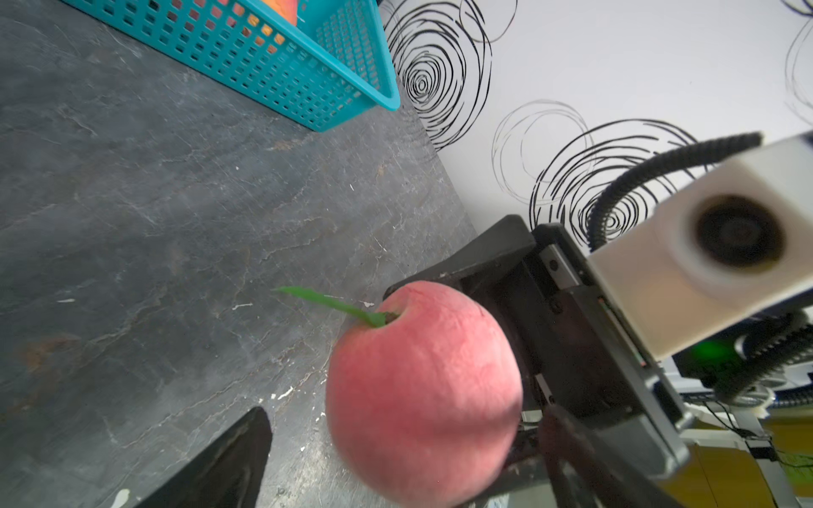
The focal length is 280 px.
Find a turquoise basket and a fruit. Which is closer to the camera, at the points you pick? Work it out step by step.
Turquoise basket: at (314, 69), depth ≈ 26.6 cm
Fruit: at (424, 396), depth ≈ 8.1 cm
Comparison: 8.1 < 26.6
Answer: fruit
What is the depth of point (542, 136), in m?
0.600
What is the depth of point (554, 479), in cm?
8.7
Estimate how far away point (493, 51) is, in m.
0.601
